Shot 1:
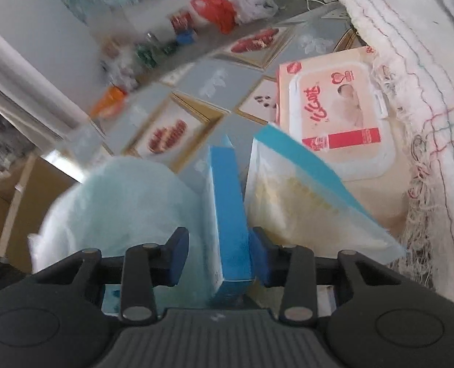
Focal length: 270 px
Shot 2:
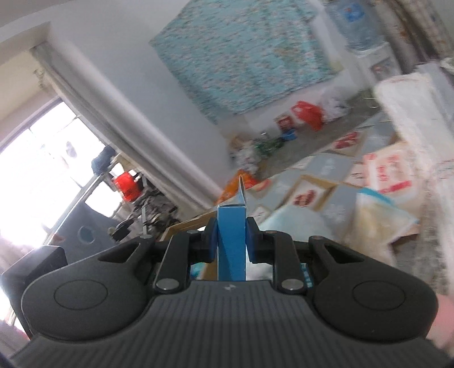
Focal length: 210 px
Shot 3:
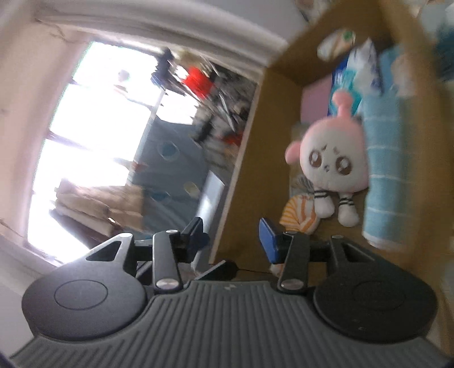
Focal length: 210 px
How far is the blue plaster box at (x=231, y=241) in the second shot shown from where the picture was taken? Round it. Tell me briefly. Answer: 12 cm.
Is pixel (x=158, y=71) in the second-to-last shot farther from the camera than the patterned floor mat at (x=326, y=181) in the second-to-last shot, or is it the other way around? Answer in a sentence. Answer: Pixel (x=158, y=71) in the second-to-last shot is farther.
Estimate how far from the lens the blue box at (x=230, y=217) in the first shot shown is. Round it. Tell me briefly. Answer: Roughly 15 cm.
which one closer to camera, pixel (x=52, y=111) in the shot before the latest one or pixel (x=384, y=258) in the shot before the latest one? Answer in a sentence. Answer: Pixel (x=384, y=258) in the shot before the latest one is nearer.
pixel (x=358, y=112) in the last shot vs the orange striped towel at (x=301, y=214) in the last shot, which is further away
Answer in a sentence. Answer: It's the orange striped towel at (x=301, y=214) in the last shot.
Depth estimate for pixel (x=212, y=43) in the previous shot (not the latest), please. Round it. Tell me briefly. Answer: Close to 151 cm.
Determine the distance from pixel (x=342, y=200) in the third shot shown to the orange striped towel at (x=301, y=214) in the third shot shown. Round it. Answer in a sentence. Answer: The distance is about 7 cm.
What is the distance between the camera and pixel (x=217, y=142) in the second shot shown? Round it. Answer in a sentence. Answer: Its depth is about 196 cm.
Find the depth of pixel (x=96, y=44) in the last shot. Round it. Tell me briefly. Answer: Roughly 212 cm from the viewpoint.
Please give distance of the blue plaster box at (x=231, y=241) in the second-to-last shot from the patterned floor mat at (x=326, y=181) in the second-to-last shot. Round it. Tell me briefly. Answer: Estimated: 41 cm.
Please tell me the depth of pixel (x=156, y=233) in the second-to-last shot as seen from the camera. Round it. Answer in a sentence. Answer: Its depth is about 224 cm.
